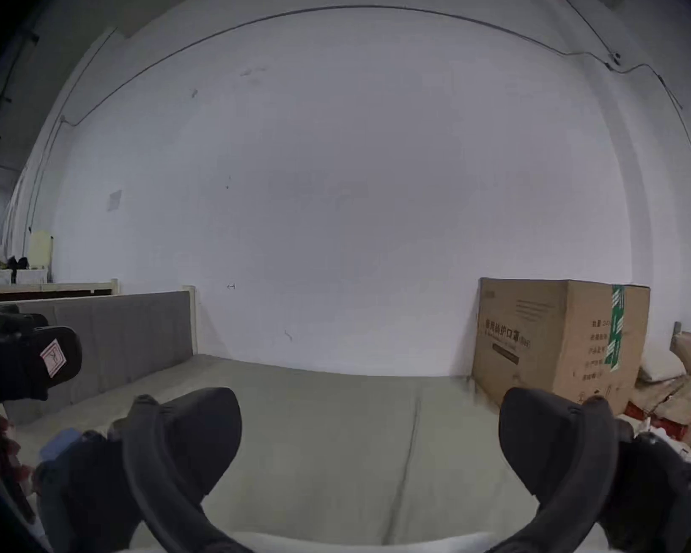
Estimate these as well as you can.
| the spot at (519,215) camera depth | 1007 millimetres |
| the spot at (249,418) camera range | 650 millimetres |
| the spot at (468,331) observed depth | 1053 millimetres |
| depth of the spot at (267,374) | 1029 millimetres |
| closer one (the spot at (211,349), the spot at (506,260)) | The spot at (506,260) |
